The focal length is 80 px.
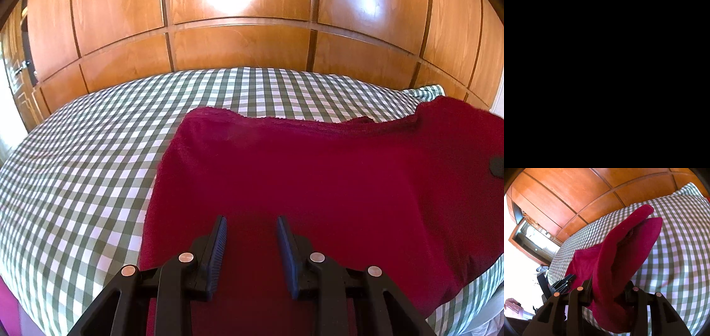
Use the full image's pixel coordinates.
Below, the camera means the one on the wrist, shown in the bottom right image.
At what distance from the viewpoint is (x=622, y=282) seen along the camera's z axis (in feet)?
0.292

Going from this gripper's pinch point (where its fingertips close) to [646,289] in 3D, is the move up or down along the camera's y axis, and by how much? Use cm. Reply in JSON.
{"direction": "down", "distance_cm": 4.8}

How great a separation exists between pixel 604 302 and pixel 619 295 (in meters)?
0.019

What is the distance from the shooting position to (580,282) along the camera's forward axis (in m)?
0.299

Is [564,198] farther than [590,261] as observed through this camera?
Yes

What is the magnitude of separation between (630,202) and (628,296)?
50.1 centimetres

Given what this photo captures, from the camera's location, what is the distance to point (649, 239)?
101 millimetres

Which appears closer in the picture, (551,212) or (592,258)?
(592,258)

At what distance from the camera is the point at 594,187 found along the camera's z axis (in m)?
0.358

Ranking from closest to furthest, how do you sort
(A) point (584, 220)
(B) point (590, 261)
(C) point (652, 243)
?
(C) point (652, 243) → (B) point (590, 261) → (A) point (584, 220)

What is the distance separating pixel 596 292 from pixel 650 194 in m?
0.509

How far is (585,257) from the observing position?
34.1 cm

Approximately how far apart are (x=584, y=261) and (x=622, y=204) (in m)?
0.411

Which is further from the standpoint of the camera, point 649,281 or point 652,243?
point 649,281

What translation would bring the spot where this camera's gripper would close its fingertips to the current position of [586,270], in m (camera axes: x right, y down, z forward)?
(-0.081, 0.026, 0.177)

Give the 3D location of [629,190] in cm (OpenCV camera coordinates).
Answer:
(13.2, -35.6, 31.9)

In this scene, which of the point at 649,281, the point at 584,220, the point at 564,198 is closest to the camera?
the point at 649,281

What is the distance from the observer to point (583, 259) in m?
0.347

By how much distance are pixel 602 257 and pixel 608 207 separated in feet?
1.690

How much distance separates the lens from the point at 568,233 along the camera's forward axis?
0.861 m

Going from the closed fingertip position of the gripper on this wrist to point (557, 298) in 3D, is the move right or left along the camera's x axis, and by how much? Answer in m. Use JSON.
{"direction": "left", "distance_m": 0.050}

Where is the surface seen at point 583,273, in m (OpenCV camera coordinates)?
(-0.095, 0.079, 0.310)

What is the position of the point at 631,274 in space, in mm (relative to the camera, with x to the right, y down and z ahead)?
(33, 25, 96)

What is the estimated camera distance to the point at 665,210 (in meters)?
0.210

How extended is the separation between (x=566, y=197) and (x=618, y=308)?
71.3 cm

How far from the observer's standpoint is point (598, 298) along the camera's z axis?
7.2 centimetres

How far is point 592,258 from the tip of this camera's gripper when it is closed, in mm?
196
